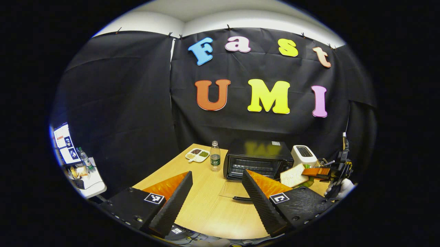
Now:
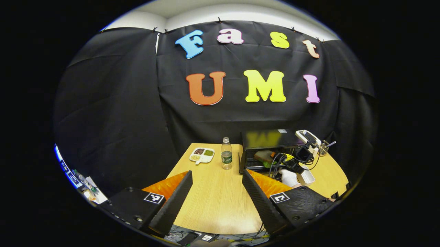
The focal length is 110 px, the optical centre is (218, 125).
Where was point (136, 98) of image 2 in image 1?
[148, 98]
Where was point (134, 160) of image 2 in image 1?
[139, 150]
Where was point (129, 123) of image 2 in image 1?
[140, 118]
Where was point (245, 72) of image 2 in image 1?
[250, 81]
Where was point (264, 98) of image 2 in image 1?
[267, 109]
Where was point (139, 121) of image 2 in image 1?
[148, 118]
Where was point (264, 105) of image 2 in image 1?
[266, 116]
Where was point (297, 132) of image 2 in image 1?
[295, 147]
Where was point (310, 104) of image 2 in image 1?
[316, 118]
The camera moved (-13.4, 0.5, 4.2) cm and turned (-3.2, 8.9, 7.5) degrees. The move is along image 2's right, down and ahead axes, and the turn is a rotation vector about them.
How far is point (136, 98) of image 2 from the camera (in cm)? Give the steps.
Match in image 1: (148, 98)
Lens distortion: too large to triangulate
Depth by eye ≈ 58.3 cm
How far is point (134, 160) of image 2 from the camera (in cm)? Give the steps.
Match in image 1: (139, 150)
Lens distortion: too large to triangulate
Depth by eye ≈ 58.5 cm
